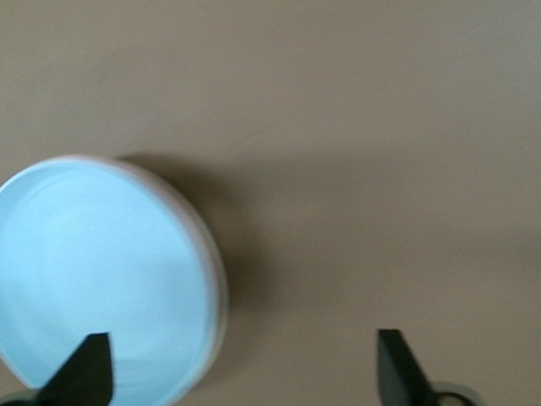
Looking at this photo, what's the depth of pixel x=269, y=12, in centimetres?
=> 30.9 centimeters
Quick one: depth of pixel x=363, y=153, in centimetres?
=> 30.8 centimeters
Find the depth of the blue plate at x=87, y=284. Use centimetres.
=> 35.2 centimeters
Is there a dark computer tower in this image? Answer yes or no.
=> no
